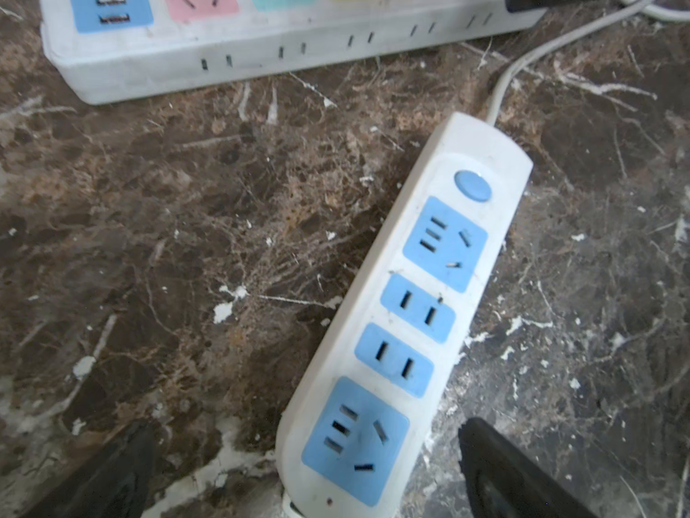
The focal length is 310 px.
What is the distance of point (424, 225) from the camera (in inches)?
6.03

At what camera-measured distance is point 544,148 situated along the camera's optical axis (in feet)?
0.73

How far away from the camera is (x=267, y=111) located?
17.6 cm

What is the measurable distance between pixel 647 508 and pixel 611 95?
0.803 feet

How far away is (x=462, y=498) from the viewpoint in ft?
0.52

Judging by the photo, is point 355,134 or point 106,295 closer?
point 106,295

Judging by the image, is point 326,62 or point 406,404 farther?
point 326,62

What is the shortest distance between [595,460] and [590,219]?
0.428ft

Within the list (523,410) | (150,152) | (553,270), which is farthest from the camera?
(553,270)

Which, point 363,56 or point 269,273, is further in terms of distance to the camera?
point 363,56

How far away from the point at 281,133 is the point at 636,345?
0.782 ft

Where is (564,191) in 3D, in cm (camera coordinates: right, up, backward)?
(13.8, 4.0, -22.0)

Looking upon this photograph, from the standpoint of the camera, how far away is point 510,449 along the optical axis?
0.09 metres

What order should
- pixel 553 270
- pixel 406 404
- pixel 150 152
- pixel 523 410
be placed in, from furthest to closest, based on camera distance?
1. pixel 553 270
2. pixel 523 410
3. pixel 150 152
4. pixel 406 404

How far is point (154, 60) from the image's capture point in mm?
140

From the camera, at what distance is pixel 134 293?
137 mm

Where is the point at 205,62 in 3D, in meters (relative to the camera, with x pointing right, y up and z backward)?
(-0.073, 0.095, -0.153)

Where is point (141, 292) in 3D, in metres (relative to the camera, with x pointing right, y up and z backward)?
(-0.098, -0.015, -0.138)

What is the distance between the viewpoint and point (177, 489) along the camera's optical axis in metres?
0.12

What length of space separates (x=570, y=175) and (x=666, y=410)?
138 mm

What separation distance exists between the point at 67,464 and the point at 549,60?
36.1 centimetres

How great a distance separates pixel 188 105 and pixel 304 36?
72 mm

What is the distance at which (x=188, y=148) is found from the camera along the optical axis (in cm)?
15.9
